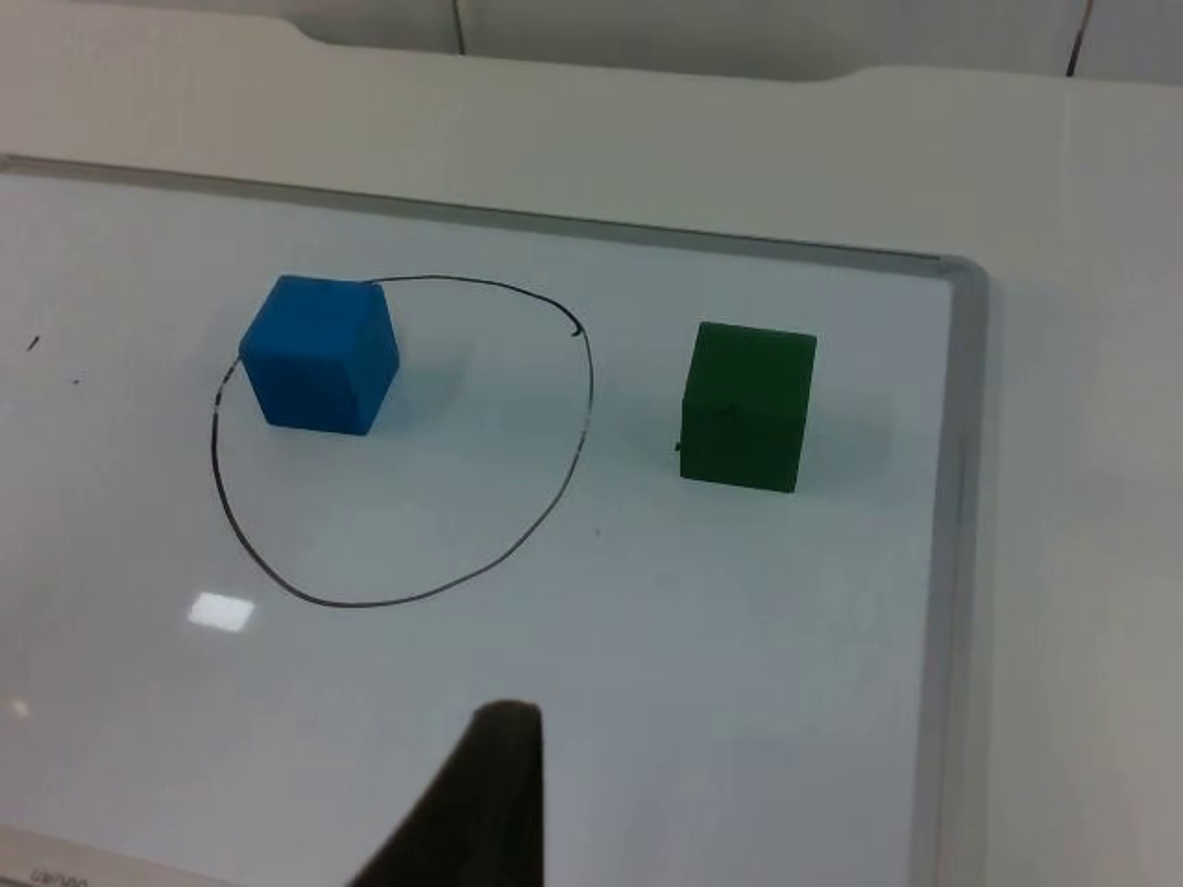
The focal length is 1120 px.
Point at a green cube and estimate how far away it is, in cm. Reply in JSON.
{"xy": [743, 405], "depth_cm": 44.5}
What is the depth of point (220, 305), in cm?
58.1
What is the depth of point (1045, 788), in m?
0.387
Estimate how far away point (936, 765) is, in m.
0.394
